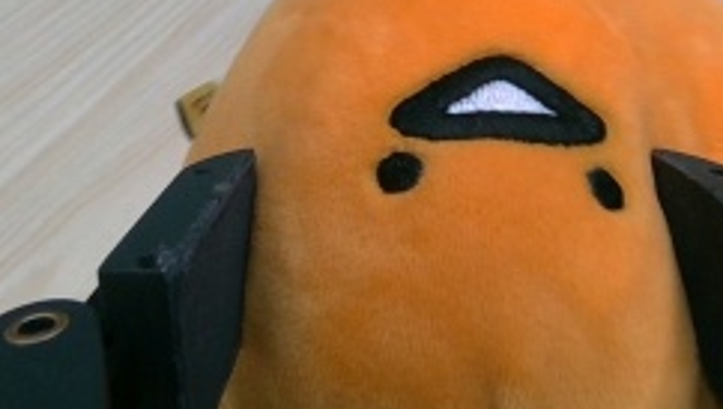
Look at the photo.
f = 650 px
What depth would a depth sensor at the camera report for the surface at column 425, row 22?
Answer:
I'd estimate 8.9cm.
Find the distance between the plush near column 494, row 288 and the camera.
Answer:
Somewhere near 7.7cm.
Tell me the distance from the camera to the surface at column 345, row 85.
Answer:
The depth is 8.7cm.
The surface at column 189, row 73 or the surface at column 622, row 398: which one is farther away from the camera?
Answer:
The more distant is the surface at column 189, row 73.
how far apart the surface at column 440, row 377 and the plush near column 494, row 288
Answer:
approx 1.2cm
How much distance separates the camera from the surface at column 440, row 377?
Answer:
Roughly 7.6cm from the viewpoint.
